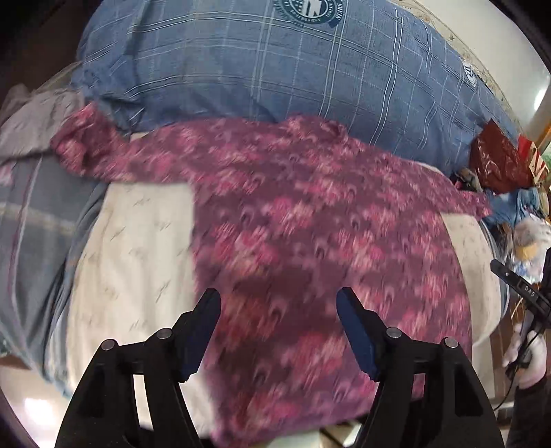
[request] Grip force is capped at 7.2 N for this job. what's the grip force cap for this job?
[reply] The grip force cap is 7.2 N.
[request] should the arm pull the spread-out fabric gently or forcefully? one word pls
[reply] Gently
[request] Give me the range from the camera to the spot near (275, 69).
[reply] 395 mm
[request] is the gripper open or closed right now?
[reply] The gripper is open.
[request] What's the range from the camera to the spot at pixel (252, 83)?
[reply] 401 mm
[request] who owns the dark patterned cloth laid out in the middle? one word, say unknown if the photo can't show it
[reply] Unknown
